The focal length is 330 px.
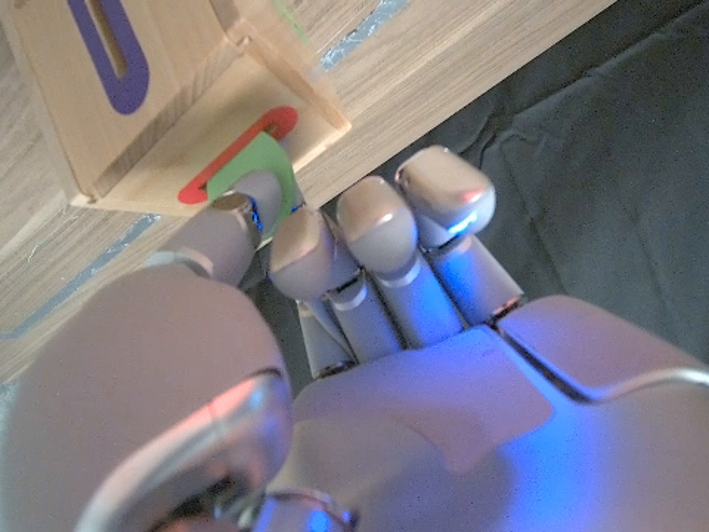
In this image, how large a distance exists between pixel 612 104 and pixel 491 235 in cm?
20.3

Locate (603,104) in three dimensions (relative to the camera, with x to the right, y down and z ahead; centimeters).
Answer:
(31.6, -18.8, 43.0)

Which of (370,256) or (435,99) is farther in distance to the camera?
(435,99)

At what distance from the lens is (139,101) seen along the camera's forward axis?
106 millimetres

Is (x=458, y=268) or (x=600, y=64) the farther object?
(x=600, y=64)

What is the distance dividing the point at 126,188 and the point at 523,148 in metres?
0.474

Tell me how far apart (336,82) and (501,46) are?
218 millimetres

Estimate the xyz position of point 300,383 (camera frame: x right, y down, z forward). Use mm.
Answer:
(-94, 188, 564)

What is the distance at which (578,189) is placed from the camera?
0.440 metres

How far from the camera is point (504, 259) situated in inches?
18.37

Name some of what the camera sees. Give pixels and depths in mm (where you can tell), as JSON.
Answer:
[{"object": "wooden box", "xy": [163, 102], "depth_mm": 103}, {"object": "green coin", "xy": [248, 167]}]

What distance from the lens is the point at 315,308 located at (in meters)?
0.108

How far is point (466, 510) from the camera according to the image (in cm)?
5.1

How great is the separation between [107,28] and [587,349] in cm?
16.1

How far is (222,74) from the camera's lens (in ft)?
0.332

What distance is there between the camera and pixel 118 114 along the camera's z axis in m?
0.109

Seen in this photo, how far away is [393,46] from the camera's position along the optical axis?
0.281m

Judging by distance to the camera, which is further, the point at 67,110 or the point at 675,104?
the point at 675,104
